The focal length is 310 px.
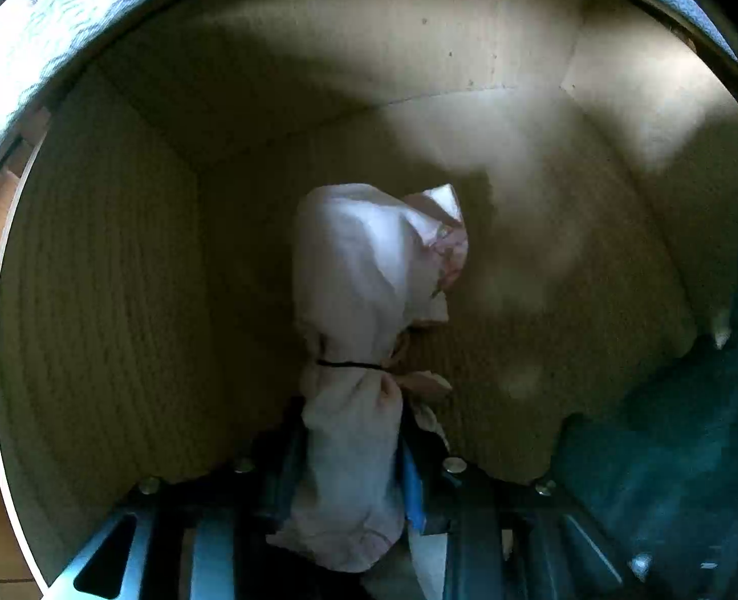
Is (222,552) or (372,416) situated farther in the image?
(372,416)

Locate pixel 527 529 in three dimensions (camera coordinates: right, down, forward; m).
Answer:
(0.038, 0.052, 0.051)

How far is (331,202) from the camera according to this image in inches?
3.86

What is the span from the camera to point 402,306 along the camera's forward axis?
97mm

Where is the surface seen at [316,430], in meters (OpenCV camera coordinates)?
(-0.015, 0.038, 0.084)

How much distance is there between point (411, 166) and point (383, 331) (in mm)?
123

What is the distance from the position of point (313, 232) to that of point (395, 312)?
36 mm

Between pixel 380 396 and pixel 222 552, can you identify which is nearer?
pixel 222 552

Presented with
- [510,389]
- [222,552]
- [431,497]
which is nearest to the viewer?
[222,552]

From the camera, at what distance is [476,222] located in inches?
6.48

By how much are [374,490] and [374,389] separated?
0.031 metres

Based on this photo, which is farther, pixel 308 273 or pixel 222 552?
pixel 308 273

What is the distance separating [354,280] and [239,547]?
76 millimetres

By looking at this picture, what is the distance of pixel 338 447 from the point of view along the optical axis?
0.269 feet

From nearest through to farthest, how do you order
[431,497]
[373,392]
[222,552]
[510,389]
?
[222,552]
[431,497]
[373,392]
[510,389]

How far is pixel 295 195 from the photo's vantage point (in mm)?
180

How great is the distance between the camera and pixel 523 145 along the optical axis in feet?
0.560

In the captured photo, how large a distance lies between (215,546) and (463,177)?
7.77 inches

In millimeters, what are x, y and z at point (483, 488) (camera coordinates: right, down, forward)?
(28, 45, 62)

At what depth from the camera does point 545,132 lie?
171 millimetres

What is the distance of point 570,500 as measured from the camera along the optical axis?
0.053 meters

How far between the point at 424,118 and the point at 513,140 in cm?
6.1

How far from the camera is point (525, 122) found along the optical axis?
17.4 centimetres
